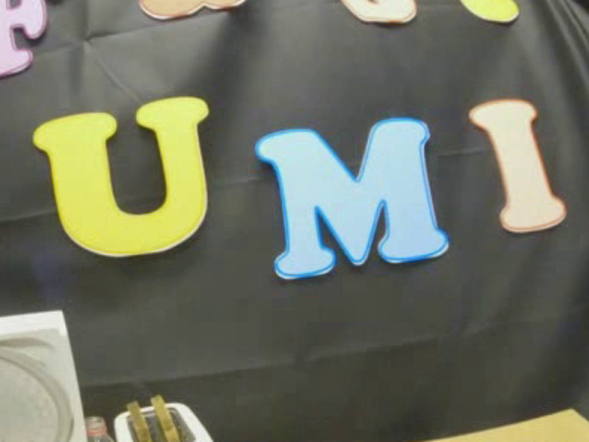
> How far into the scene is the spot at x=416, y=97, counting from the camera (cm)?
Roughly 99.0 centimetres from the viewpoint.
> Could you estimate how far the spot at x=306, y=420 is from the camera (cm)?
The spot at x=306, y=420 sits about 93.0 centimetres away.
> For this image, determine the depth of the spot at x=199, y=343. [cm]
Depth: 90.2 centimetres.
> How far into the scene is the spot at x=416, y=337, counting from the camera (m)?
That's 0.962 metres.
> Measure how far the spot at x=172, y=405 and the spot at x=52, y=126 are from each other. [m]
Around 0.679 metres, point to point.
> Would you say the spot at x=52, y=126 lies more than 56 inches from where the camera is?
No
